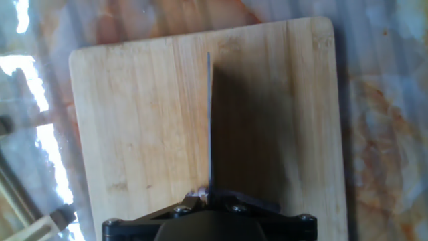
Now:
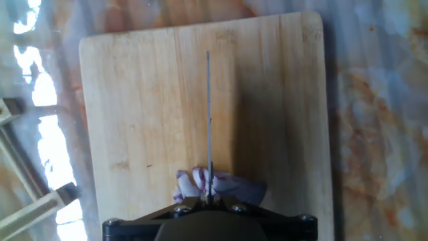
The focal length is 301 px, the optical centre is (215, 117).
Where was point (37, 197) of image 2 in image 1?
[29, 222]
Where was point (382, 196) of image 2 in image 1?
[398, 210]
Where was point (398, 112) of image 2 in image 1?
[414, 121]
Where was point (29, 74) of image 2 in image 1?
[15, 89]
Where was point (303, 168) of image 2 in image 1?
[315, 184]
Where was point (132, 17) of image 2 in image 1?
[126, 26]
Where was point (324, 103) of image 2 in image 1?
[337, 114]
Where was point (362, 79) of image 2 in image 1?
[375, 87]
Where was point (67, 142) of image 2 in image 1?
[60, 162]
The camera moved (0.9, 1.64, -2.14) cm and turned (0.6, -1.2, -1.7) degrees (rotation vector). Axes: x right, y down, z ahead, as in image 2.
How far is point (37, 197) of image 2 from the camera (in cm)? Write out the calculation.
In image 1: (29, 222)
Lens distortion: small
Corrected for the turn = (29, 222) rotated by (-0.6, 1.2, 1.7) degrees = (34, 219)
Disparity in y = 219 − 197 = 22 px
Pixels from centre = 219 − 117 = 102 px
Depth = (focal length × move down − pixels from centre × move ahead) / disparity = (301 × 1.64 − 102 × (-2.14)) / 22 = (493.64 − (-218.28)) / 22 = 711.92 / 22 = 32.4 cm
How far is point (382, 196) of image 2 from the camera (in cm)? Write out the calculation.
In image 1: (398, 210)
Lens distortion: small
Corrected for the turn = (398, 210) rotated by (-0.6, 1.2, 1.7) degrees = (404, 220)
Disparity in y = 220 − 196 = 24 px
Pixels from centre = 220 − 117 = 103 px
Depth = (focal length × move down − pixels from centre × move ahead) / disparity = (301 × 1.64 − 103 × (-2.14)) / 24 = (493.64 − (-220.42)) / 24 = 714.06 / 24 = 29.8 cm
